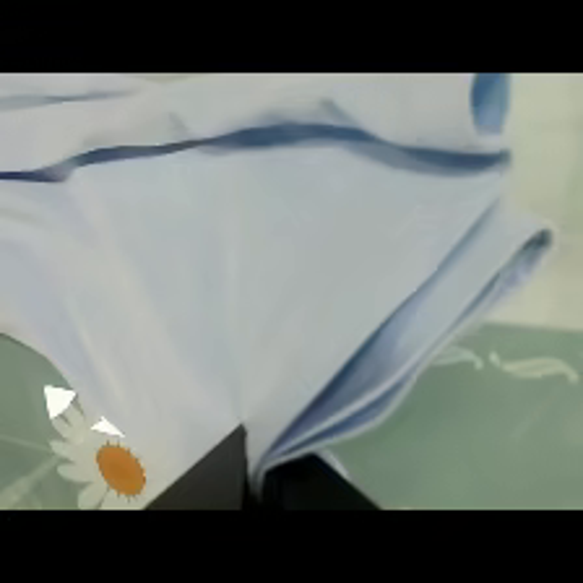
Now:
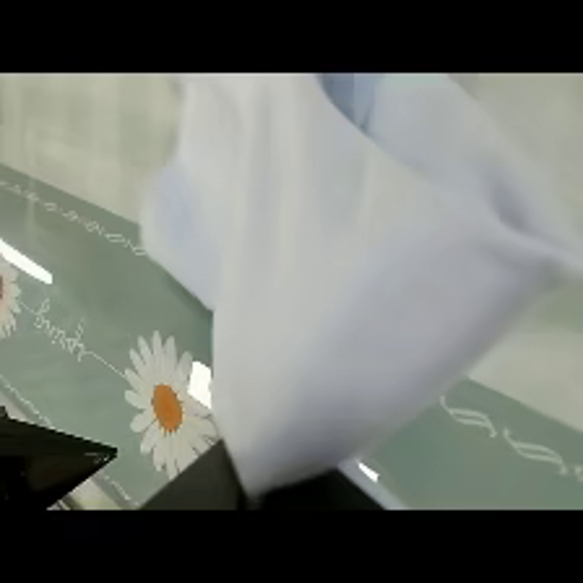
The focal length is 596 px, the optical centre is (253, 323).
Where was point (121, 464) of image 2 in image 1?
out of view
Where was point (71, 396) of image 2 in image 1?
out of view
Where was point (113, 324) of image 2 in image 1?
out of view
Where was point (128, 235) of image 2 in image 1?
out of view
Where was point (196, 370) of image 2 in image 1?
out of view
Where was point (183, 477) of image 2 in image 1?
on the gripper
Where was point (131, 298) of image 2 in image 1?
out of view
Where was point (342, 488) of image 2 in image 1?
on the gripper
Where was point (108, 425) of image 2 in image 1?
out of view
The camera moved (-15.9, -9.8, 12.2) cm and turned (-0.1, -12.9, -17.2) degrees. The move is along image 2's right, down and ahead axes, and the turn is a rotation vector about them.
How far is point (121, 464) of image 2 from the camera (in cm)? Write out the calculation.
Match in image 1: out of view, so can't triangulate
Estimated depth ≈ 57.4 cm
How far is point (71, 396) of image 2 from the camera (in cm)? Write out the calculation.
Match in image 1: out of view, so can't triangulate
Estimated depth ≈ 62.8 cm
